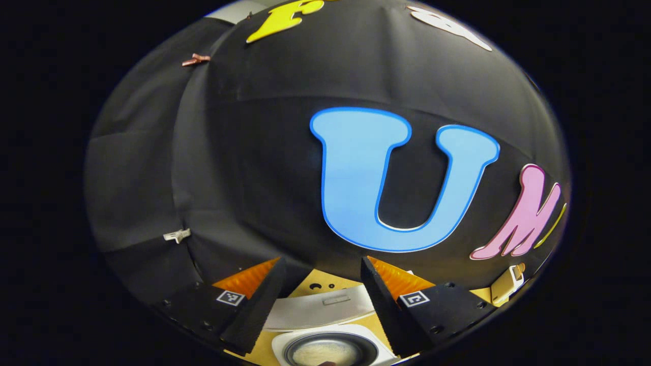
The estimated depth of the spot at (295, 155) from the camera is 0.310m.
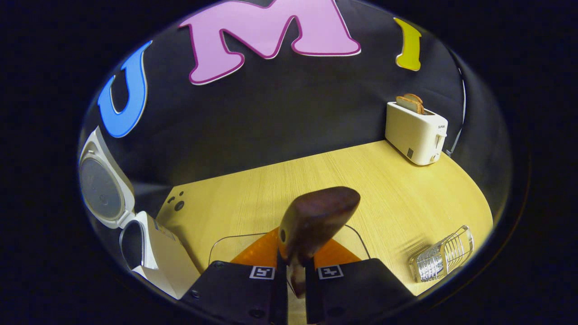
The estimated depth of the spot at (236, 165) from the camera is 0.439m.
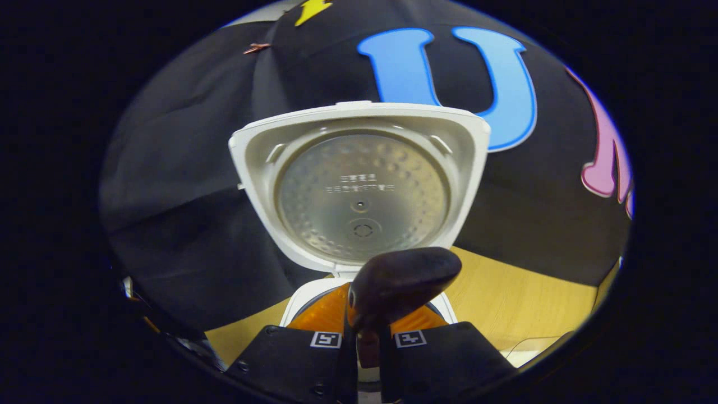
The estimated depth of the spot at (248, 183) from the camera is 0.140m.
